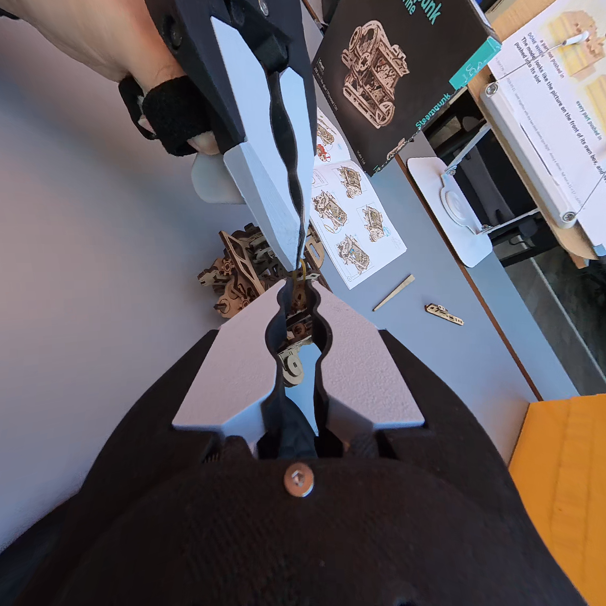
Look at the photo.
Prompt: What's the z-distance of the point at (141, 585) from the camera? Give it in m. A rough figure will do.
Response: approximately 0.04 m

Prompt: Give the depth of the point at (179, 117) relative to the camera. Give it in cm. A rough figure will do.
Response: approximately 11 cm

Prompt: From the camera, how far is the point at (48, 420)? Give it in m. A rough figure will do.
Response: approximately 0.13 m

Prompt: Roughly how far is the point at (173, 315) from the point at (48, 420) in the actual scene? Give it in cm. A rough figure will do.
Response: approximately 8 cm

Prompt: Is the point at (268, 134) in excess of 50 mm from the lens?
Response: yes

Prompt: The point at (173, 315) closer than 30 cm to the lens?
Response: yes

